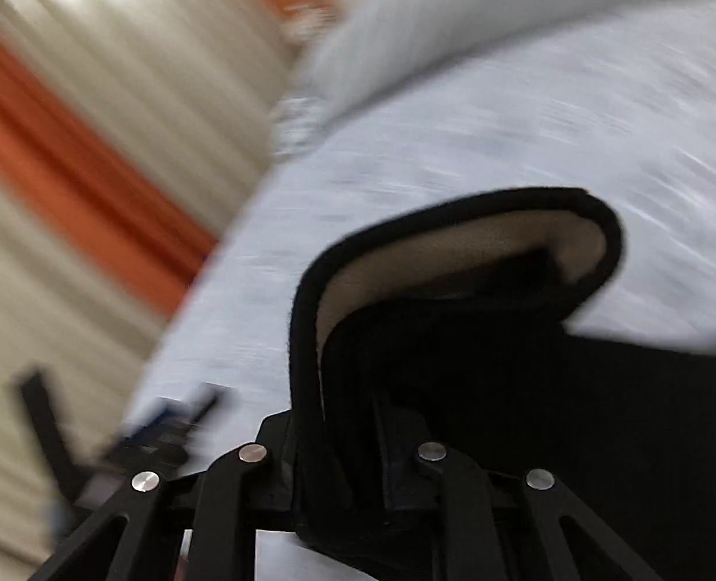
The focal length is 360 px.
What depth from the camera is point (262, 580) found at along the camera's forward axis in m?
0.24

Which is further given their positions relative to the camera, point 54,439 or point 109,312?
point 109,312

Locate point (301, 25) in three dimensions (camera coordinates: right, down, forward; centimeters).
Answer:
(-32.7, -161.9, 171.7)

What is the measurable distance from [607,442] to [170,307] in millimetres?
1526

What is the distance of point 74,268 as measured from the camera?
40.93 inches

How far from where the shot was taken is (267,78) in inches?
69.58

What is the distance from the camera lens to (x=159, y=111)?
1.31m

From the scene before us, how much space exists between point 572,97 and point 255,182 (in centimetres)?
157.8

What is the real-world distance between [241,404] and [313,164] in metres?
0.63

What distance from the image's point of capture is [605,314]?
0.23 m

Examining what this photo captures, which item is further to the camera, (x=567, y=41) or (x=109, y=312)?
(x=109, y=312)

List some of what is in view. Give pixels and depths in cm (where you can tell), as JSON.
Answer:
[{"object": "bed", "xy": [635, 118]}, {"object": "black pants", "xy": [547, 408], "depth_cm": 20.1}]

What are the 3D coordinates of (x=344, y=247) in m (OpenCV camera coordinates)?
(-0.004, -0.011, 0.093)

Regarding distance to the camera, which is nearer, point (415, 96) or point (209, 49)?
point (415, 96)

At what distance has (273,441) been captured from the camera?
0.09 meters

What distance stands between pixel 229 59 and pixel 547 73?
1.76 m

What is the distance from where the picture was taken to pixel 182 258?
4.609ft

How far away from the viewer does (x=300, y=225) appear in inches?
26.08
